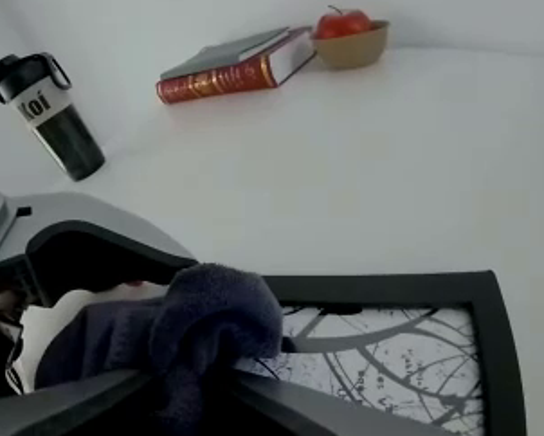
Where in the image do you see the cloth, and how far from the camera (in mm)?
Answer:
[209, 308], 97 millimetres
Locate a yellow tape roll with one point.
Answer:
I don't see a yellow tape roll.
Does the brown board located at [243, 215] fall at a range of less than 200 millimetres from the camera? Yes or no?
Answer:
No brown board in view, so I can't say.
